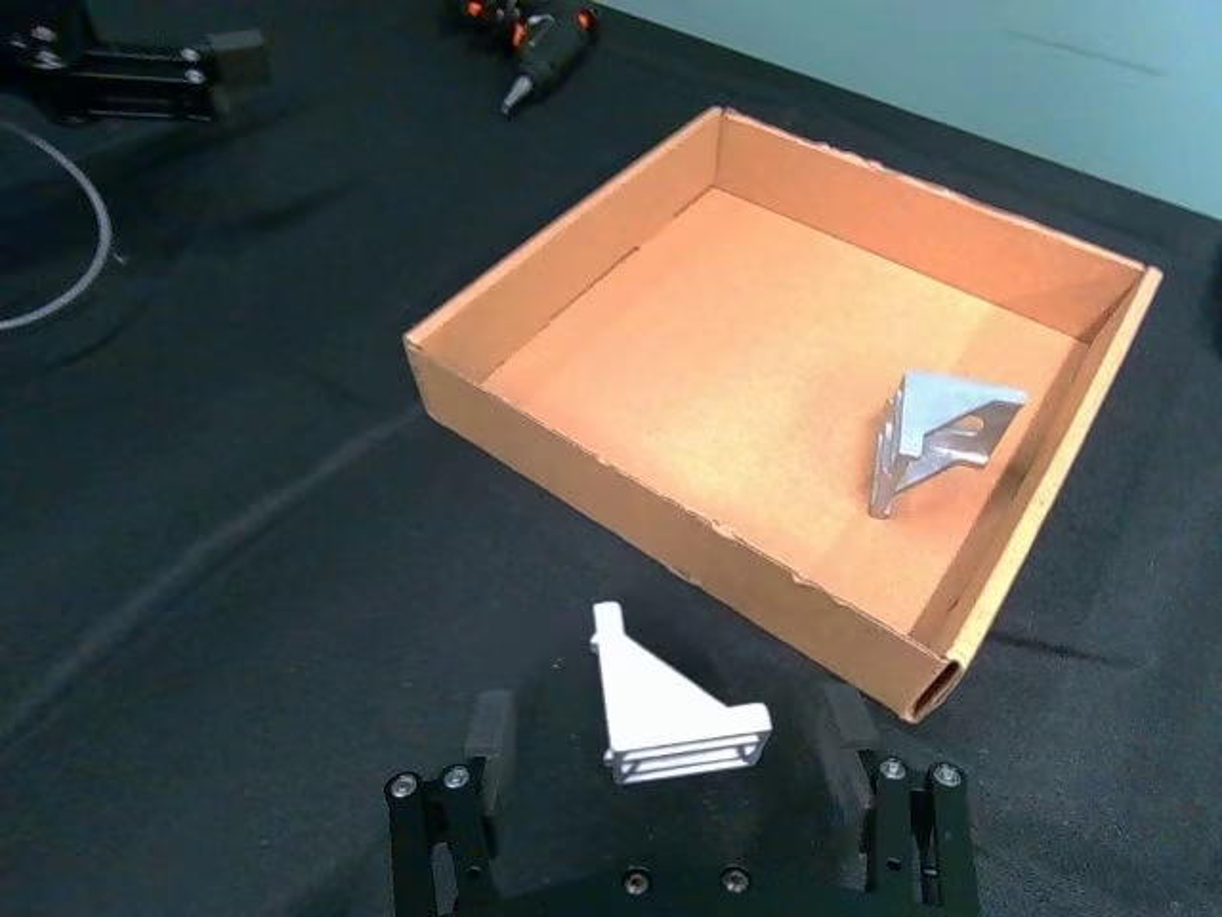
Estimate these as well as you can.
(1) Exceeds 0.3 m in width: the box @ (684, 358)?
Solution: Nope.
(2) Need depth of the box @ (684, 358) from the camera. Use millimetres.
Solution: Depth: 307 mm.
